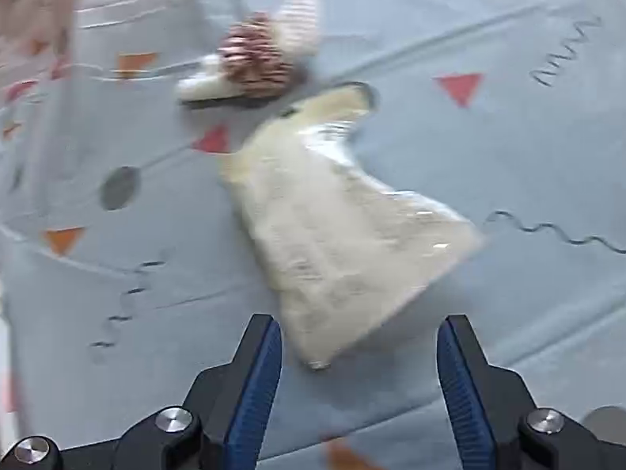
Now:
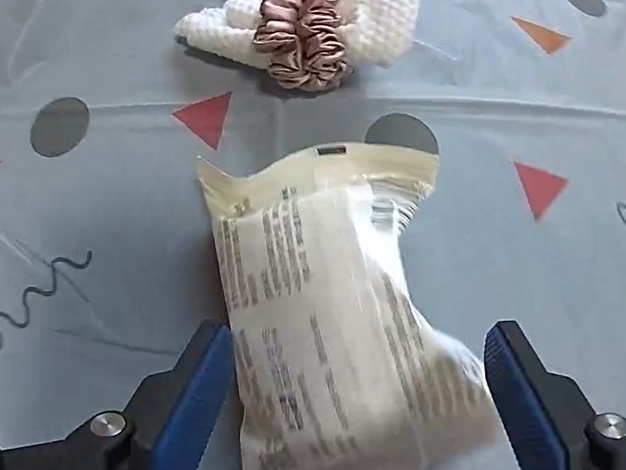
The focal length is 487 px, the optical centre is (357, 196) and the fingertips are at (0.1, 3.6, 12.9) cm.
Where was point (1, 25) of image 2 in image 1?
[54, 143]
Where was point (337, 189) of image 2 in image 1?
[296, 134]
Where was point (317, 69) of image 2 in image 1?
[269, 74]
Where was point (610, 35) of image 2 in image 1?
out of view
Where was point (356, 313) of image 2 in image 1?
[331, 197]
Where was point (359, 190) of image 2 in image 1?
[310, 128]
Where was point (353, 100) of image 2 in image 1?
[308, 88]
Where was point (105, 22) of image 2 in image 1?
[126, 112]
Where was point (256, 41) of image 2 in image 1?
[224, 75]
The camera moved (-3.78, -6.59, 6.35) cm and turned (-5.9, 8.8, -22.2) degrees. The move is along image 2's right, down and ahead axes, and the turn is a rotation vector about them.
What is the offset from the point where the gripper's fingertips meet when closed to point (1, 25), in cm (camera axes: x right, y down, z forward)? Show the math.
Match in image 1: (54, 143)
Lens distortion: large, but it has little effect on this depth
With the camera's turn undone = (54, 143) rotated by (5.9, -8.8, 22.2) degrees = (-10, -60)
Disparity in y = -60 - 25 = -85 px
Pixels from centre = -60 - 196 = -256 px
Depth = (focal length · move down - pixels from centre · move ahead) / disparity = (487 · (-6.59) - (-256) · 6.35) / (-85) = (-3209.33 - (-1625.6)) / (-85) = -1583.73 / (-85) = 18.6 cm
Right of the camera ≈ -18.0 cm
Down from the camera ≈ -8.6 cm
From the fingertips = (right, down, depth) - fingertips = (-18.0, -8.6, 18.6) - (0.1, 3.6, 12.9) = (-18.1, -12.2, 5.7) cm
Would the fingertips close on that exact spot? no
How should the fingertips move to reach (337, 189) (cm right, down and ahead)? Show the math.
Match in image 1: (296, 134)
Lens distortion: small
With the camera's turn undone = (296, 134) rotated by (5.9, -8.8, 22.2) degrees = (257, 47)
Disparity in y = 47 - 189 = -142 px
Pixels from centre = 47 - 196 = -149 px
Depth = (focal length · move down - pixels from centre · move ahead) / disparity = (487 · (-6.59) - (-149) · 6.35) / (-142) = (-3209.33 - (-946.15)) / (-142) = -2263.18 / (-142) = 15.9 cm
Right of the camera = (x - centre x) · depth / focal length = (337 - 357) · 15.9 / 487 = -0.7 cm
Down from the camera = (y - centre y) · depth / focal length = (189 - 196) · 15.9 / 487 = -0.2 cm
From the fingertips = (right, down, depth) - fingertips = (-0.7, -0.2, 15.9) - (0.1, 3.6, 12.9) = (-0.8, -3.8, 3.0) cm
Would the fingertips close on that exact spot? no
